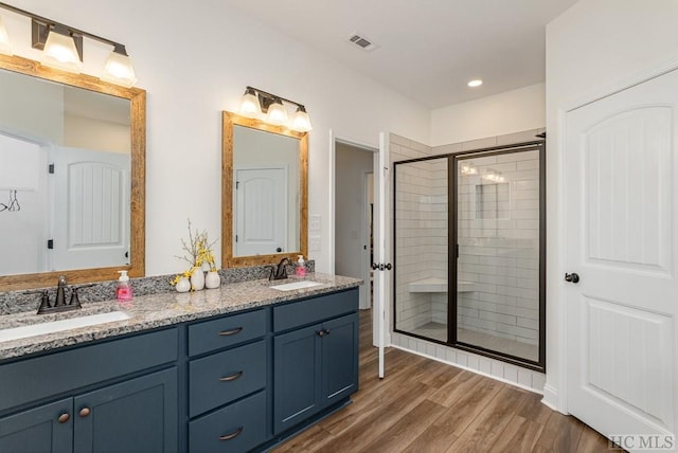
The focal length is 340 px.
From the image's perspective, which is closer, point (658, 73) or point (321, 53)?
point (658, 73)

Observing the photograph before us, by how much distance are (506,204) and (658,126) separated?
1659mm

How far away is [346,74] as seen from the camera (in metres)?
3.16

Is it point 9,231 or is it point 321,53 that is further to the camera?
point 321,53

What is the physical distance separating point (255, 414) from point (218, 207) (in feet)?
4.21

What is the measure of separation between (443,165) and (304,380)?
2543mm

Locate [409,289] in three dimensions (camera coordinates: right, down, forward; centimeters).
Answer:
(80, 72, 384)

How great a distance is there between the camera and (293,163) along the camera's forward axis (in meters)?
2.73

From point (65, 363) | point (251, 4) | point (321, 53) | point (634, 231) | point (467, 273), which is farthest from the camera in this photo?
point (467, 273)

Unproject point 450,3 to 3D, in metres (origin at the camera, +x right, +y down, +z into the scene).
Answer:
(0.75, -1.49, 2.25)

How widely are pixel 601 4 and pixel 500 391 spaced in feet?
9.15

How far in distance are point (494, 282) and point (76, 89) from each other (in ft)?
12.2

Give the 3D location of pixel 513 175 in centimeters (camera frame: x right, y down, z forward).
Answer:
(172, -51, 332)

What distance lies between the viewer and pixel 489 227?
3.50 meters

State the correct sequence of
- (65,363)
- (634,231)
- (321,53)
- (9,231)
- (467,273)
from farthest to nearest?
1. (467,273)
2. (321,53)
3. (634,231)
4. (9,231)
5. (65,363)

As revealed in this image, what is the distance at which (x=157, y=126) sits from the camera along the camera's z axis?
201 centimetres

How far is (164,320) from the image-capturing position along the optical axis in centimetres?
149

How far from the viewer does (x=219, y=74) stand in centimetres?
229

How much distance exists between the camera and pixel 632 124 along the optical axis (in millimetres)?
1916

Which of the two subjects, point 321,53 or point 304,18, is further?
point 321,53

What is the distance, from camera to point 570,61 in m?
2.31

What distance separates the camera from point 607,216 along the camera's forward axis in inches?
81.3

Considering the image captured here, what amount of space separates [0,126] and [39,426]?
1303 mm
